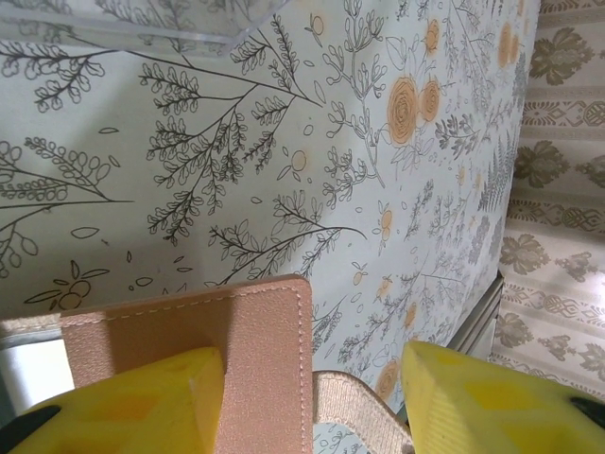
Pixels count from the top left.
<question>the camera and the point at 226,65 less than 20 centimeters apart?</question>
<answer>Yes</answer>
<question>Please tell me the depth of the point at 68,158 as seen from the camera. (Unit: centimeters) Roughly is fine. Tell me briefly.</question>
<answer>Estimated at 9 centimeters.</answer>
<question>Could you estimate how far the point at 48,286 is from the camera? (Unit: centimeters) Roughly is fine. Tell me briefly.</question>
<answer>The point at 48,286 sits about 9 centimeters away.</answer>
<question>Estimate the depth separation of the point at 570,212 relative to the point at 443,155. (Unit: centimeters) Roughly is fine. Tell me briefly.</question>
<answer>23 centimeters.</answer>
